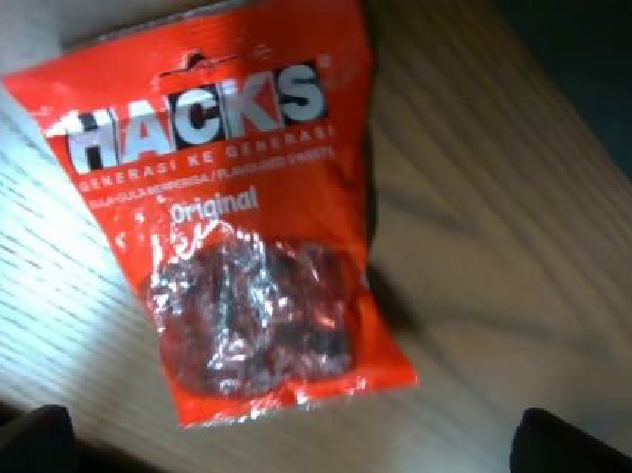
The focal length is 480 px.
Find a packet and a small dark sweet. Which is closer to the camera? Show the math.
Packet: at (199, 115), depth ≈ 15.2 cm
Small dark sweet: at (247, 301), depth ≈ 17.4 cm
Compare the depths: 15.2 < 17.4
Closer: packet
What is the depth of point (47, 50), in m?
0.158
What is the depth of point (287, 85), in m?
0.153
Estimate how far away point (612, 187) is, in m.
0.205
